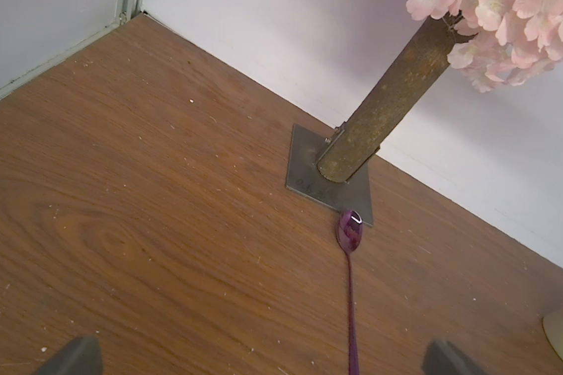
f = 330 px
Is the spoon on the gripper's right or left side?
right
